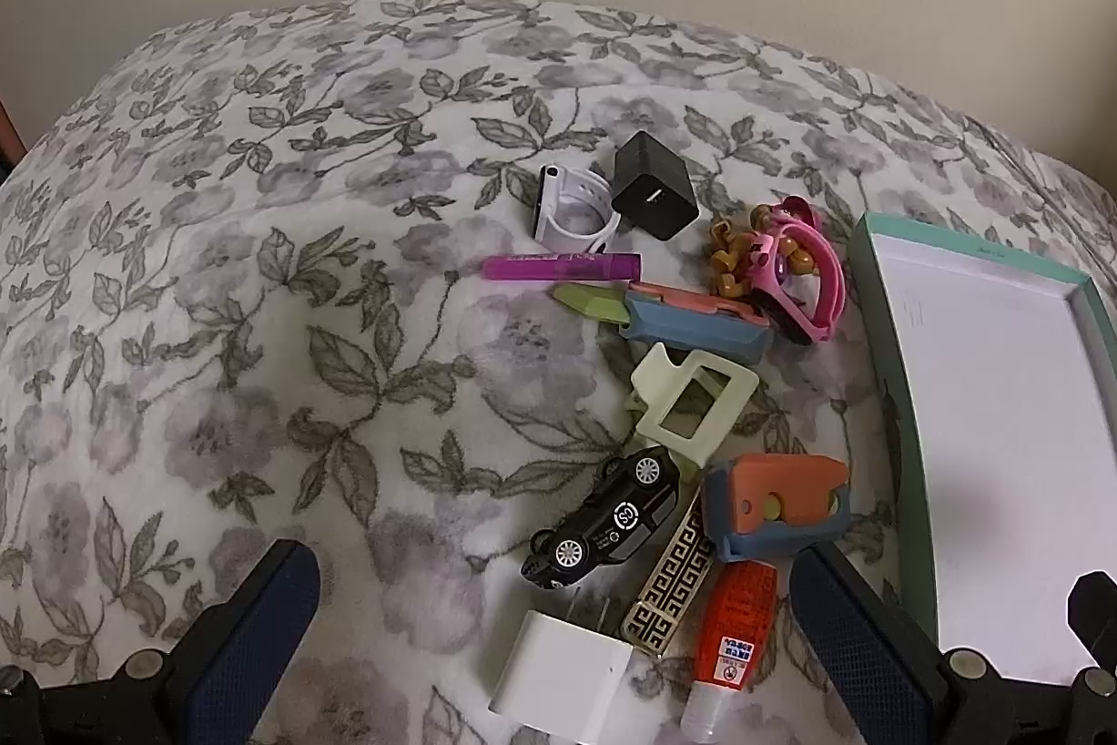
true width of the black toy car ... 2.8 cm.
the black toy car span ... 7.0 cm.
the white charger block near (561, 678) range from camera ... 17.9 cm.
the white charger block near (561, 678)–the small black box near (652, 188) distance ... 23.4 cm.
